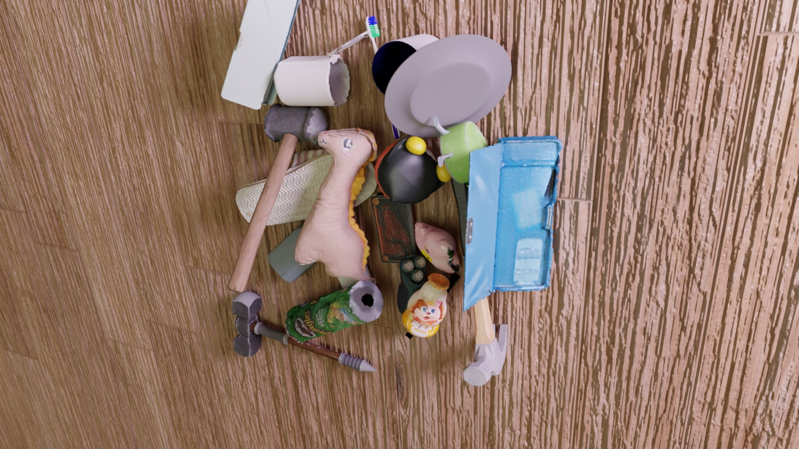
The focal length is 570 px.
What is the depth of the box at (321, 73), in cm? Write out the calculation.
Edge pixels: (276, 68), (370, 37)
Actual size ≈ 15.0 cm
Size in pixels = √((370 − 276)² + (68 − 37)²) = 99 px
Distance = focal length × actual size / size in pixels = 570 × 15.0 / 99 = 86.4 cm
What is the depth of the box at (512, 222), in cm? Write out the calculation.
Edge pixels: (517, 137), (506, 291)
Actual size ≈ 21.8 cm
Size in pixels = √((517 − 506)² + (291 − 137)²) = 154 px
Distance = focal length × actual size / size in pixels = 570 × 21.8 / 154 = 80.7 cm
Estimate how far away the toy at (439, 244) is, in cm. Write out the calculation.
Edge pixels: (414, 224), (459, 267)
Actual size ≈ 10.0 cm
Size in pixels = √((459 − 414)² + (267 − 224)²) = 62 px
Distance = focal length × actual size / size in pixels = 570 × 10.0 / 62 = 91.9 cm
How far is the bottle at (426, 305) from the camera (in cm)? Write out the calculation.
Edge pixels: (440, 273), (410, 337)
Actual size ≈ 11.4 cm
Size in pixels = √((440 − 410)² + (337 − 273)²) = 71 px
Distance = focal length × actual size / size in pixels = 570 × 11.4 / 71 = 91.5 cm
